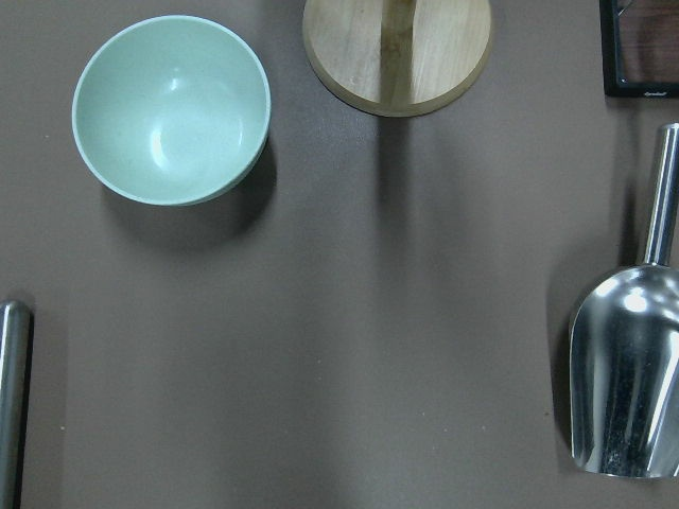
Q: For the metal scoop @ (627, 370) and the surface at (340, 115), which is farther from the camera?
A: That's the surface at (340, 115).
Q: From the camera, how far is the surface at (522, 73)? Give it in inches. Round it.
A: I'd estimate 15 in.
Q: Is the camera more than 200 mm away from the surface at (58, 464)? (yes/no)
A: yes
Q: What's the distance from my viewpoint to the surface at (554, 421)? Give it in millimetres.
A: The surface at (554, 421) sits about 345 mm away.
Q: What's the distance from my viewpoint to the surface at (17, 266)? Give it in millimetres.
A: Roughly 373 mm from the viewpoint.
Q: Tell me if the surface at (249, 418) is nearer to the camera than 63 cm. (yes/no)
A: yes
